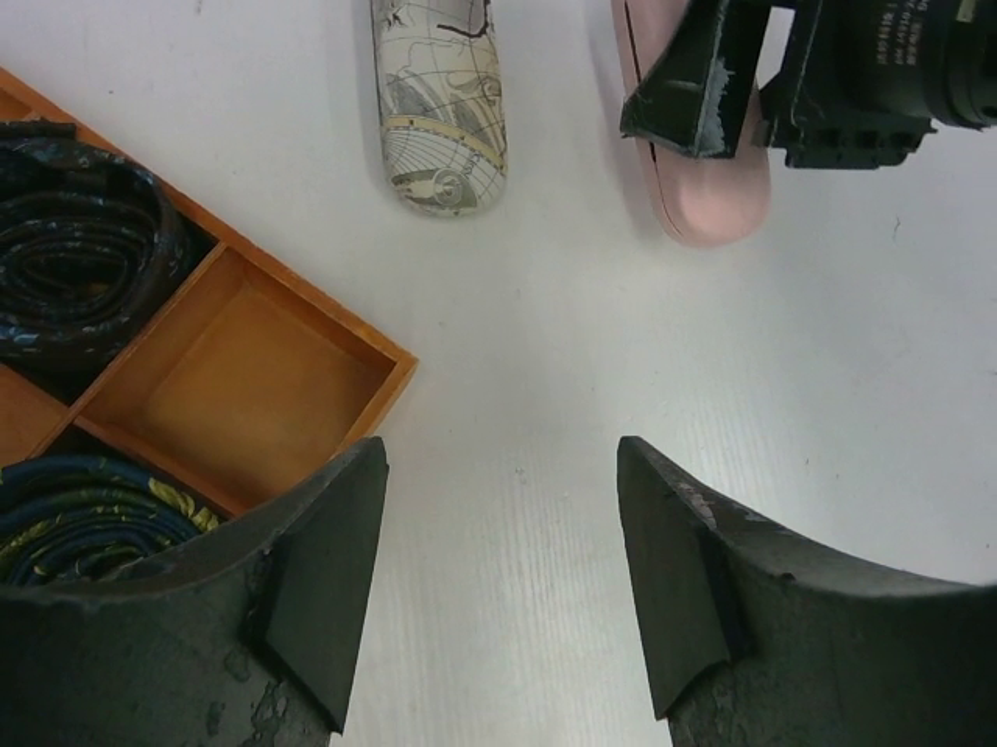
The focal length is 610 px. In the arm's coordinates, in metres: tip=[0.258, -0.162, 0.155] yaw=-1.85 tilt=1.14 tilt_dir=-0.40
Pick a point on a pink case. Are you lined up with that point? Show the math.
Pink case: at (711, 203)
Going straight down, the gripper lands at: (426, 485)
Offset right in the image ≈ 0.122 m
Offset up in the image ≈ 0.126 m
Image right, in the arm's axes = (cos(yaw), sin(yaw)) = (cos(-1.85), sin(-1.85)) = (-0.276, -0.961)
Image up, in the arm's axes = (-sin(yaw), cos(yaw)) = (0.961, -0.276)
Move = offset right × image right + offset up × image up = 0.122 × (-0.276, -0.961) + 0.126 × (0.961, -0.276) = (0.087, -0.152) m
Goal = tip + move = (0.258, -0.162) + (0.087, -0.152) = (0.345, -0.314) m
Distance to move = √(0.087² + (-0.152)²) = 0.175 m
Lined up (within 0.02 m)? 0.175 ≥ 0.02, so no
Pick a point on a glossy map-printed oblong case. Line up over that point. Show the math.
Glossy map-printed oblong case: at (433, 45)
Going straight down, the gripper lands at: (426, 485)
Offset right in the image ≈ -0.007 m
Offset up in the image ≈ 0.202 m
Image right, in the arm's axes = (cos(yaw), sin(yaw)) = (cos(-1.85), sin(-1.85)) = (-0.276, -0.961)
Image up, in the arm's axes = (-sin(yaw), cos(yaw)) = (0.961, -0.276)
Move = offset right × image right + offset up × image up = -0.007 × (-0.276, -0.961) + 0.202 × (0.961, -0.276) = (0.196, -0.049) m
Goal = tip + move = (0.258, -0.162) + (0.196, -0.049) = (0.454, -0.211) m
Distance to move = √(0.196² + (-0.049)²) = 0.202 m
Lined up before moving (within 0.02 m)? 0.202 ≥ 0.02, so no
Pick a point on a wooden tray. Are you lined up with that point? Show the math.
Wooden tray: at (254, 377)
Going straight down, the gripper lands at: (426, 485)
Offset right in the image ≈ -0.078 m
Offset up in the image ≈ 0.046 m
Image right, in the arm's axes = (cos(yaw), sin(yaw)) = (cos(-1.85), sin(-1.85)) = (-0.276, -0.961)
Image up, in the arm's axes = (-sin(yaw), cos(yaw)) = (0.961, -0.276)
Move = offset right × image right + offset up × image up = -0.078 × (-0.276, -0.961) + 0.046 × (0.961, -0.276) = (0.066, 0.062) m
Goal = tip + move = (0.258, -0.162) + (0.066, 0.062) = (0.324, -0.100) m
Distance to move = √(0.066² + 0.062²) = 0.091 m
Lined up (within 0.02 m)? 0.091 ≥ 0.02, so no
